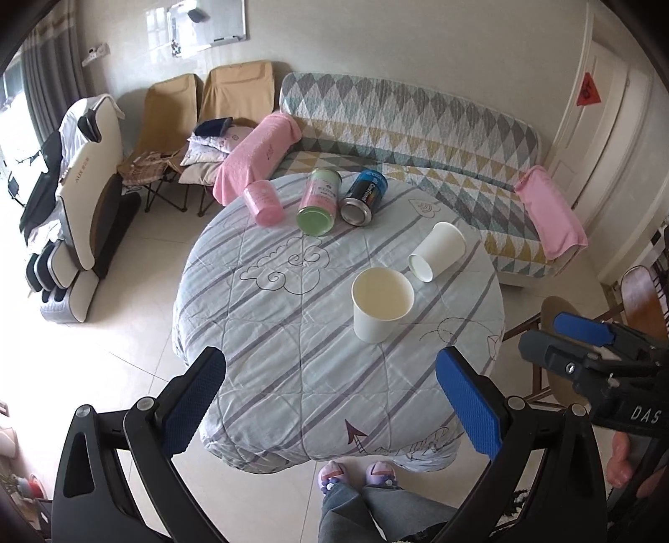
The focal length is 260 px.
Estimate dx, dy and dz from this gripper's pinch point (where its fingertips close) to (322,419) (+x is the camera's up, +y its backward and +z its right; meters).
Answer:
(-0.142, -0.148, -0.007)

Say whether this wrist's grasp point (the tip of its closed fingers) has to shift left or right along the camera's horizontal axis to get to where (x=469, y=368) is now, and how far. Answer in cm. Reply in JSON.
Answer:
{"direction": "right", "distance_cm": 5.8}

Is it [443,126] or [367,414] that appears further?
[443,126]

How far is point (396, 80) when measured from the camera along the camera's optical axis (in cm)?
116.2

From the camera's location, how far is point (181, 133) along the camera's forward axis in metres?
1.433

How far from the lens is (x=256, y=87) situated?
1222mm

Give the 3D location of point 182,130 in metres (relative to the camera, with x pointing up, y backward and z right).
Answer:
(1.034, -1.420, -1.047)

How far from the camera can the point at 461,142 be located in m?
1.176

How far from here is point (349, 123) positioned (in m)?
1.233

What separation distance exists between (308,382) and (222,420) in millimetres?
129

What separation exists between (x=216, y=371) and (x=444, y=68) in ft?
5.606

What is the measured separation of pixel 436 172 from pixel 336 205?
1.119m

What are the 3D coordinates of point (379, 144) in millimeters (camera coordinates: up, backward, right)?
(722, -1281, 286)

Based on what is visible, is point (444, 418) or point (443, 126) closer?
point (444, 418)

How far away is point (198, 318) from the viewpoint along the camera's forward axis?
353mm

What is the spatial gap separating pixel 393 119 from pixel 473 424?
1.461 metres

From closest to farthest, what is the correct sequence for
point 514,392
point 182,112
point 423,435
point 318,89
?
1. point 423,435
2. point 514,392
3. point 318,89
4. point 182,112

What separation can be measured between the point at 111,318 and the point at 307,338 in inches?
56.79

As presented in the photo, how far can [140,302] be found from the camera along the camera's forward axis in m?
1.167

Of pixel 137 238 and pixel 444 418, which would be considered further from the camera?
pixel 137 238

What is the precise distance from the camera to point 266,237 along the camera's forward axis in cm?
45.3

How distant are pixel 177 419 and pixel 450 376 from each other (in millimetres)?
107

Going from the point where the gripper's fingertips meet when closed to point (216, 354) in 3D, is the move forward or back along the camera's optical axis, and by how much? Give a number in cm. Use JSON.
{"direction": "back", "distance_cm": 2.7}

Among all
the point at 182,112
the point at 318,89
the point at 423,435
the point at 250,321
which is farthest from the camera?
the point at 182,112

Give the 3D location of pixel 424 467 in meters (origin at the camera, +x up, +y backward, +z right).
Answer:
(-0.382, -0.378, 0.190)

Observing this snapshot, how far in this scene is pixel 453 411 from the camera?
0.282 meters

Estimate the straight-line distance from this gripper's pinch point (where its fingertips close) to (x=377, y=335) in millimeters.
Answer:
194
